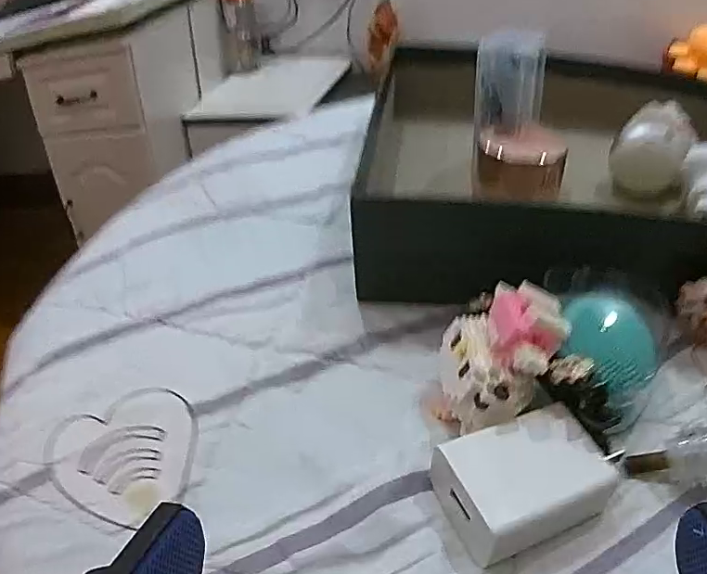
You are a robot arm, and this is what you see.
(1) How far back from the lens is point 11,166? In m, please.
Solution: Its depth is about 1.899 m.
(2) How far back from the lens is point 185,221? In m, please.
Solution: Its depth is about 0.315 m.
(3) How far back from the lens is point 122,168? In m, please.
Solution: Its depth is about 1.142 m.
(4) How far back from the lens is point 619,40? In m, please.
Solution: Its depth is about 1.220 m.
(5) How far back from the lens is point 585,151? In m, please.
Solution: Its depth is about 0.368 m.
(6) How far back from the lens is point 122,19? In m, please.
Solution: Its depth is about 0.927 m.
